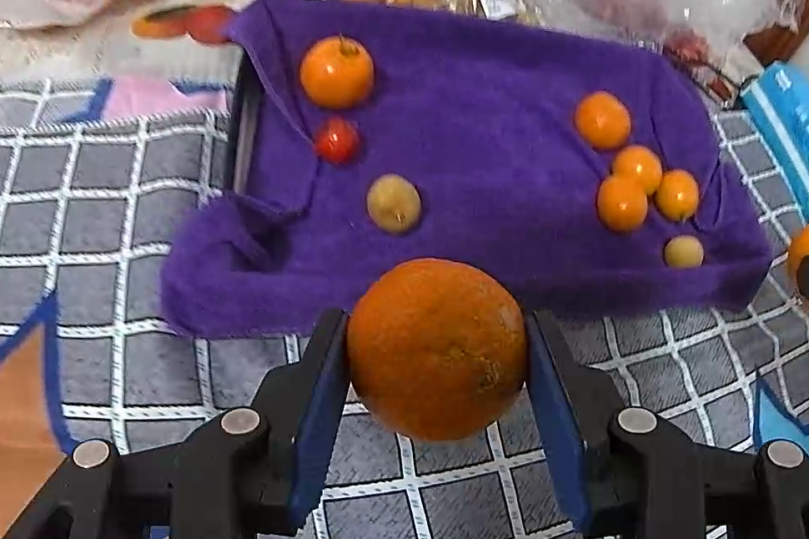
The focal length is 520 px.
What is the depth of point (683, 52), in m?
0.44
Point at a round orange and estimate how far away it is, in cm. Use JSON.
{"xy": [436, 349], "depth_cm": 10.0}
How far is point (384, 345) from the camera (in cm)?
10.2
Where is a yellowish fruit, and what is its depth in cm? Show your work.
Position in the image: (393, 202)
Endpoints: (394, 174), (394, 234)
Span in the image = 234 - 174 = 60 px
True span ≈ 2.9 cm
Distance from the camera = focal length × true span / span in the image = 520 × 2.9 / 60 = 25.1 cm
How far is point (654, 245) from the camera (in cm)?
30.8
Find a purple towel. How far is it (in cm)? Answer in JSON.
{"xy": [488, 132], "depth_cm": 32.9}
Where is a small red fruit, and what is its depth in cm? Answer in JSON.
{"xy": [334, 138], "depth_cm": 26.7}
